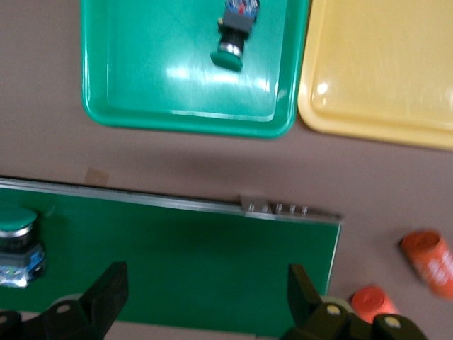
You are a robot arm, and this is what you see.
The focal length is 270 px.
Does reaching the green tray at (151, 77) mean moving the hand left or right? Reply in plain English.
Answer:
With the gripper as reference, the green tray at (151, 77) sits to the left.
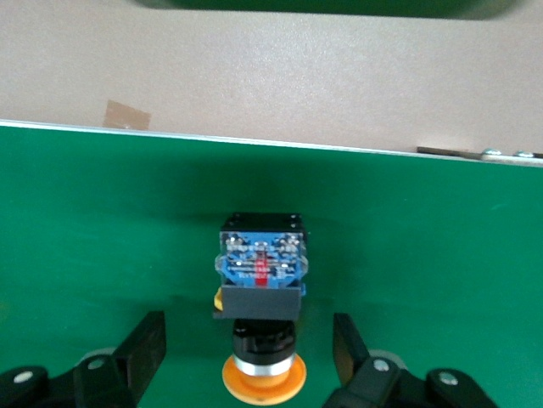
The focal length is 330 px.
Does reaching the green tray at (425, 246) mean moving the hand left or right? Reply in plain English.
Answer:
With the gripper as reference, the green tray at (425, 246) sits to the right.
